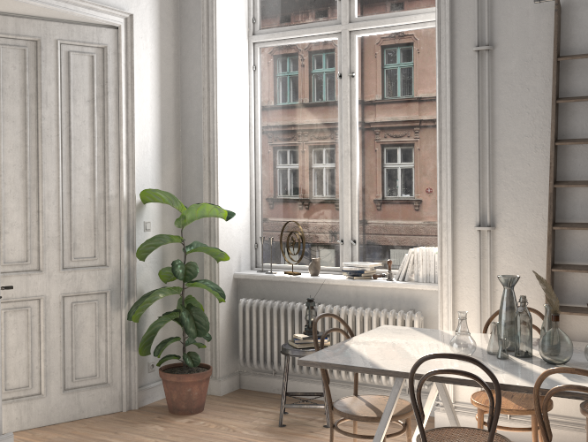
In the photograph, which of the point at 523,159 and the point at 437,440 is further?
the point at 523,159

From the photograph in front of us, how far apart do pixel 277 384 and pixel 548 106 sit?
296 centimetres

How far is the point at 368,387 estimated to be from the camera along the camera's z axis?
5840 millimetres

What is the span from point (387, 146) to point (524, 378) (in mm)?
2794

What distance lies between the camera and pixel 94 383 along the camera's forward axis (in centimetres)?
565

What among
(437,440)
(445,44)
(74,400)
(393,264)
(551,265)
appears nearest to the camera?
(437,440)

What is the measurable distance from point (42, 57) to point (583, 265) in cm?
379

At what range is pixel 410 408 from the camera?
13.9ft

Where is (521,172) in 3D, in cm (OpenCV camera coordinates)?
(144, -31, 499)

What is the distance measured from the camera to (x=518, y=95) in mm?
4978

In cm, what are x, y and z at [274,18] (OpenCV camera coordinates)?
(-16, -168, 641)

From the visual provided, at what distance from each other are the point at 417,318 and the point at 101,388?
2.31 meters

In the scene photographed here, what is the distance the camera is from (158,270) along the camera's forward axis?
240 inches

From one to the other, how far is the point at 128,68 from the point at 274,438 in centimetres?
281

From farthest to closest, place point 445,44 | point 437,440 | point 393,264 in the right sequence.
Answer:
point 393,264 > point 445,44 > point 437,440

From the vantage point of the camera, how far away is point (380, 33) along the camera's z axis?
595 cm

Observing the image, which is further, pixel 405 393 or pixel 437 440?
pixel 405 393

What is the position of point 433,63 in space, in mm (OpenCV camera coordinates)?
(1032, -1164, 5767)

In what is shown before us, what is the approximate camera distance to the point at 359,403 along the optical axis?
4330 mm

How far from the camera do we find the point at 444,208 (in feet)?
17.2

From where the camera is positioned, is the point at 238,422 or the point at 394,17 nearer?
the point at 238,422

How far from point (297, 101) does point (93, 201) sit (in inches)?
72.9

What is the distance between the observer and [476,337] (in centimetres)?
446
